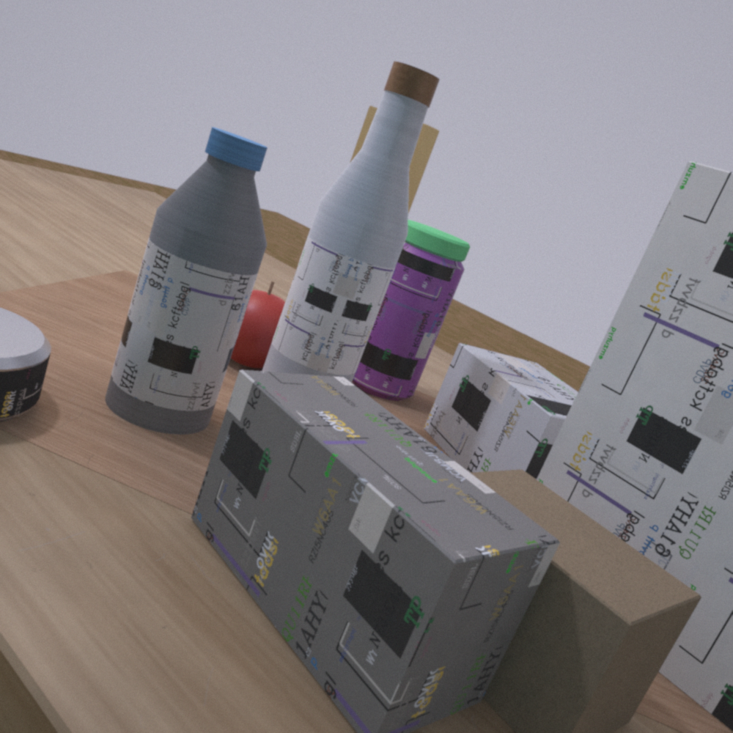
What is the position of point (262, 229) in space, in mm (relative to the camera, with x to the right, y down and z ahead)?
(-56, -73, 387)

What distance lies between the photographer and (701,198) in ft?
1.130

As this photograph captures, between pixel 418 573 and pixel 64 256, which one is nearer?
pixel 418 573

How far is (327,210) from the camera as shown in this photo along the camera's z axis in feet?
1.451

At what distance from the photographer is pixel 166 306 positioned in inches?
14.68

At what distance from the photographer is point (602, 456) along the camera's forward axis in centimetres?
37.3

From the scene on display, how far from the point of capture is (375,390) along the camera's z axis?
577 mm

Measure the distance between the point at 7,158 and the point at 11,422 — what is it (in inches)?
184.50

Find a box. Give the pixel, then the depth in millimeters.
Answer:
(368,548), 244 millimeters

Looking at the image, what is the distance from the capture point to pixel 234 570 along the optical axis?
0.299 meters

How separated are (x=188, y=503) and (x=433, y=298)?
28.3 cm

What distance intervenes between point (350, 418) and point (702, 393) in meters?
0.170

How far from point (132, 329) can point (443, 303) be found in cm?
26.0

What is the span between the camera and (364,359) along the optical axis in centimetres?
57.7

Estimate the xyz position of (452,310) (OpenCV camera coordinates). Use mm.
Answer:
(598, -389, 5003)

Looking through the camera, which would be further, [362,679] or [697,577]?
[697,577]

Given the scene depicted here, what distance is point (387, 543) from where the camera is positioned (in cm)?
23.8

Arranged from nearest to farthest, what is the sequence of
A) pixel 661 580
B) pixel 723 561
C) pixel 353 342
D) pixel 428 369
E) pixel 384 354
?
pixel 661 580 → pixel 723 561 → pixel 353 342 → pixel 384 354 → pixel 428 369
